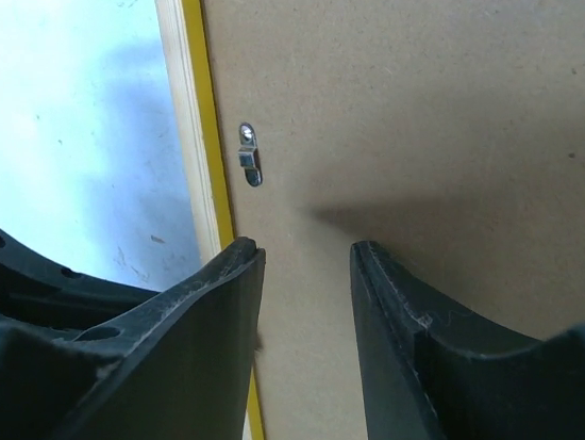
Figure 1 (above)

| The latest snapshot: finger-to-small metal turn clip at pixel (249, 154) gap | 45 mm. |
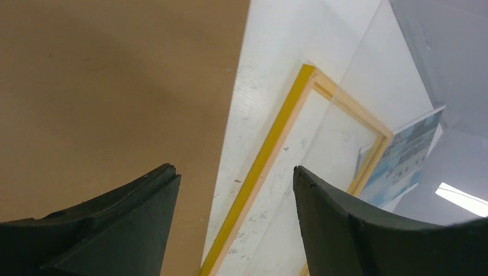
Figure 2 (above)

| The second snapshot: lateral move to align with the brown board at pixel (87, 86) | Left 126 mm. |
